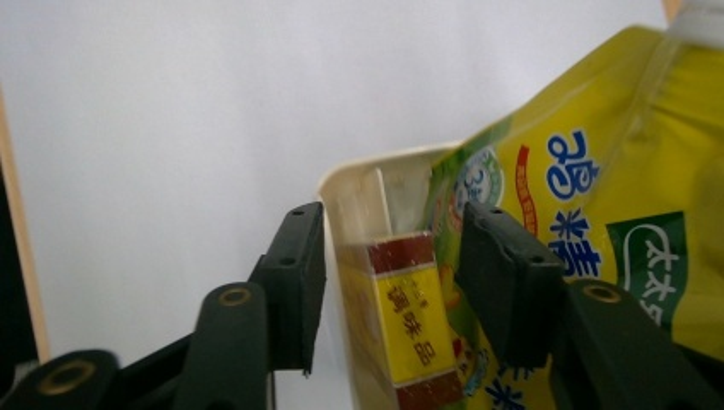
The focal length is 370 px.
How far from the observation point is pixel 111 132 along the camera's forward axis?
0.222 metres

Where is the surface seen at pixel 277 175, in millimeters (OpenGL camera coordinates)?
(-55, 19, -243)

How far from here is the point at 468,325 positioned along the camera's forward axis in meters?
0.144

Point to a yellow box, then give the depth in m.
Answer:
[410, 322], 0.124 m

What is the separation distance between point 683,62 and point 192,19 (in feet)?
0.838

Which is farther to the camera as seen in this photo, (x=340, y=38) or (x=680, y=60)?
(x=340, y=38)

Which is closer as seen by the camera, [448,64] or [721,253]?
[721,253]

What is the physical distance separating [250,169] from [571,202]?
185 millimetres

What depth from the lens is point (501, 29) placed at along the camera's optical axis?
0.291 m

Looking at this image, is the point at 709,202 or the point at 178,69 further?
the point at 178,69

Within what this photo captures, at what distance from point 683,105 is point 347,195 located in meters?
0.171

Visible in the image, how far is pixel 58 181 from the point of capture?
21.4 cm

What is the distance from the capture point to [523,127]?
148 mm

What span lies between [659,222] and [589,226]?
0.066 ft

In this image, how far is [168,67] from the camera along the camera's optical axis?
9.17 inches

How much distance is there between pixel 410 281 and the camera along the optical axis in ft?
0.410

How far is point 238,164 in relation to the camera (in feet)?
0.779

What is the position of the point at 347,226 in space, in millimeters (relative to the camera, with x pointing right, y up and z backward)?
(-9, -14, -239)
